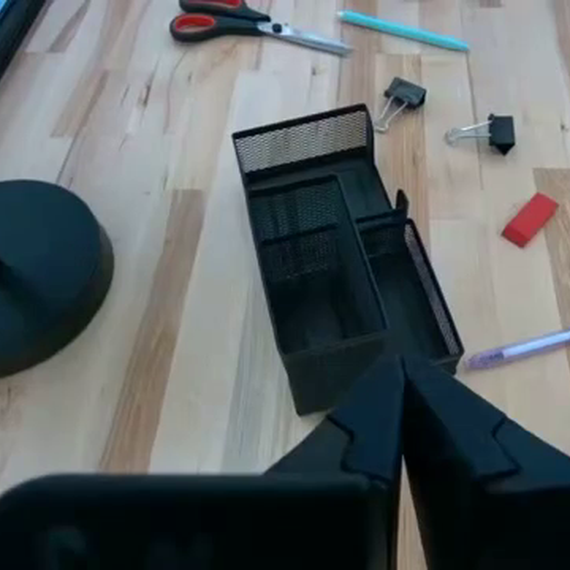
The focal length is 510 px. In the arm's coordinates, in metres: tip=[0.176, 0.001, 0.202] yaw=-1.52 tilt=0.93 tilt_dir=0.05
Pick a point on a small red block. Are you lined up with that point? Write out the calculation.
Small red block: pixel (529, 219)
Where the gripper would land, going straight down: (373, 531)
Gap right in the image: about 0.122 m
Gap up in the image: about 0.215 m
Image right, in the arm's axes = (cos(yaw), sin(yaw)) = (cos(-1.52), sin(-1.52)) = (0.051, -0.999)
Image up, in the arm's axes = (-sin(yaw), cos(yaw)) = (0.999, 0.051)
Move = gap right * image right + gap up * image up = 0.122 * (0.051, -0.999) + 0.215 * (0.999, 0.051) = (0.221, -0.111) m
Target = tip + move = (0.176, 0.001) + (0.221, -0.111) = (0.397, -0.110) m
Length of the move = sqrt(0.221^2 + (-0.111)^2) = 0.247 m
Lined up (within 0.02 m)? 0.247 >= 0.02, so no
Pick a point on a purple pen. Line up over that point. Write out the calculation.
Purple pen: pixel (562, 338)
Where the gripper would land, going straight down: (373, 531)
Gap right in the image: about 0.128 m
Gap up in the image: about 0.117 m
Image right, in the arm's axes = (cos(yaw), sin(yaw)) = (cos(-1.52), sin(-1.52)) = (0.051, -0.999)
Image up, in the arm's axes = (-sin(yaw), cos(yaw)) = (0.999, 0.051)
Move = gap right * image right + gap up * image up = 0.128 * (0.051, -0.999) + 0.117 * (0.999, 0.051) = (0.123, -0.122) m
Target = tip + move = (0.176, 0.001) + (0.123, -0.122) = (0.299, -0.121) m
Length of the move = sqrt(0.123^2 + (-0.122)^2) = 0.173 m
Already lined up (within 0.02 m)? 0.173 >= 0.02, so no
